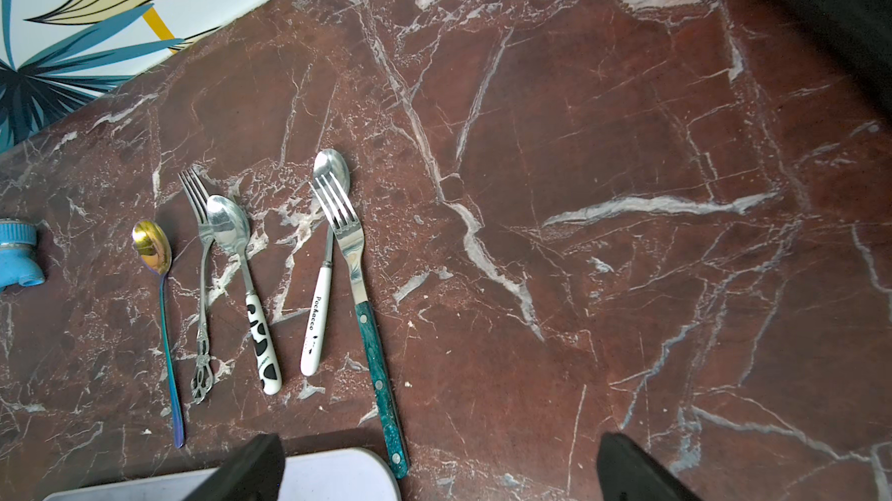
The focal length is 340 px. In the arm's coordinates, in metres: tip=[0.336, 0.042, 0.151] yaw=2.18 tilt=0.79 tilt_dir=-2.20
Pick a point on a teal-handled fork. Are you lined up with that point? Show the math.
Teal-handled fork: at (336, 206)
Going straight down, the gripper lands at: (503, 399)
Offset right in the picture ≈ -0.132 m
Offset up in the picture ≈ 0.138 m
Picture right, in the arm's axes = (cos(yaw), sin(yaw)) = (cos(2.18), sin(2.18)) = (-0.572, 0.820)
Picture up, in the arm's axes = (-sin(yaw), cos(yaw)) = (-0.820, -0.572)
Move = offset right × picture right + offset up × picture up = -0.132 × (-0.572, 0.820) + 0.138 × (-0.820, -0.572) = (-0.038, -0.187) m
Goal = tip + move = (0.336, 0.042) + (-0.038, -0.187) = (0.298, -0.145) m
Distance to move = √((-0.038)² + (-0.187)²) = 0.191 m
Lined up (within 0.02 m)? 0.191 ≥ 0.02, so no
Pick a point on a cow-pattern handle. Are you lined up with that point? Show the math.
Cow-pattern handle: at (270, 374)
Going straight down, the gripper lands at: (503, 399)
Offset right in the picture ≈ -0.181 m
Offset up in the picture ≈ 0.011 m
Picture right, in the arm's axes = (cos(yaw), sin(yaw)) = (cos(2.18), sin(2.18)) = (-0.572, 0.820)
Picture up, in the arm's axes = (-sin(yaw), cos(yaw)) = (-0.820, -0.572)
Move = offset right × picture right + offset up × picture up = -0.181 × (-0.572, 0.820) + 0.011 × (-0.820, -0.572) = (0.095, -0.155) m
Goal = tip + move = (0.336, 0.042) + (0.095, -0.155) = (0.431, -0.113) m
Distance to move = √(0.095² + (-0.155)²) = 0.182 m
Lined up (within 0.02 m)? 0.182 ≥ 0.02, so no
